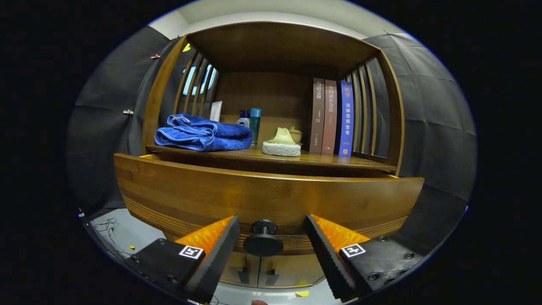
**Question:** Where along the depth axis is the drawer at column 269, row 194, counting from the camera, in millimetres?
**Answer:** 140 mm.

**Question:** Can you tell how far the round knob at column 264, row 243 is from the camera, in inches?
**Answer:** 4.2 in.

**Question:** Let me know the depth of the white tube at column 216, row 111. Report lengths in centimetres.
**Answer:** 46.5 cm.

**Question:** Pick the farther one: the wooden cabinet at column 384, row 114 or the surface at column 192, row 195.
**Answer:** The wooden cabinet at column 384, row 114.

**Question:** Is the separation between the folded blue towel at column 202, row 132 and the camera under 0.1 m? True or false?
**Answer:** False.

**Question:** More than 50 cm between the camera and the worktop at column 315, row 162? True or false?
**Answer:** False.

